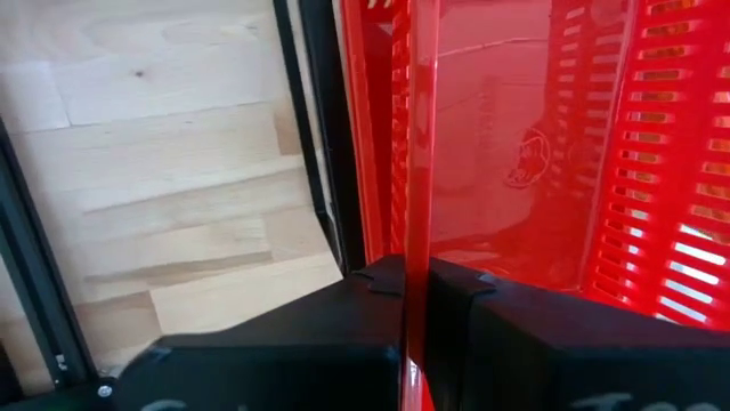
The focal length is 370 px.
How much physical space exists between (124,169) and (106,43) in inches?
3.63

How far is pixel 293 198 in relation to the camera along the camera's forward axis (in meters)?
0.332

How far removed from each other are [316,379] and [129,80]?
1.046 feet

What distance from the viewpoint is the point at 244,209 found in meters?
0.322

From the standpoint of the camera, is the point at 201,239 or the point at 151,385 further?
the point at 201,239

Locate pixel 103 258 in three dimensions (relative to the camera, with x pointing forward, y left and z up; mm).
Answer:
(300, 218, -40)

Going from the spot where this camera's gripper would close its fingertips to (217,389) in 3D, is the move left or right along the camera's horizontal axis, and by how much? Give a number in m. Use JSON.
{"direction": "left", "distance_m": 0.026}

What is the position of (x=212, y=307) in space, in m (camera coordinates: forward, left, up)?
(0.334, 0.141, -0.089)

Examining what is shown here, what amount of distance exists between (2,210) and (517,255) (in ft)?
1.125

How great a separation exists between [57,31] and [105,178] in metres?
0.106

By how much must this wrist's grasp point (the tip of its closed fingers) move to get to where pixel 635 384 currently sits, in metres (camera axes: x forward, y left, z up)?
(-0.073, -0.017, 0.002)

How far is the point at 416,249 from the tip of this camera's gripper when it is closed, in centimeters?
4.1

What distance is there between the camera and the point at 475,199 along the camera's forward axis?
0.159m

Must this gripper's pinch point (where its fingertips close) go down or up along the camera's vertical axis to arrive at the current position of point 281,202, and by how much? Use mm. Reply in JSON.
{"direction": "up", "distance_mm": 25}

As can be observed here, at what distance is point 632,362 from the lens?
35 millimetres

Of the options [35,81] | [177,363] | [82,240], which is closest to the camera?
[177,363]

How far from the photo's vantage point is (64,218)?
28.6 centimetres

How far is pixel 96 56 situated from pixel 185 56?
60 mm

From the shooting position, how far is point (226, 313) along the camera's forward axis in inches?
13.34

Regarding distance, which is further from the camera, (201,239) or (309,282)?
(309,282)

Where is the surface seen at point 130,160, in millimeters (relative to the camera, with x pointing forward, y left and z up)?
(289, 188, 39)

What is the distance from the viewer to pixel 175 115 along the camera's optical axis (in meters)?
0.291

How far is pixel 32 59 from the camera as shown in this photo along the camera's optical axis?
0.258 metres

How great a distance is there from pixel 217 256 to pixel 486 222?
0.816ft

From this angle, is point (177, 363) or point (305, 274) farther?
point (305, 274)

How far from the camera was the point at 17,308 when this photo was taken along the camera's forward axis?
11.18 inches

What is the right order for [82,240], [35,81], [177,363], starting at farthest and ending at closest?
[82,240] → [35,81] → [177,363]
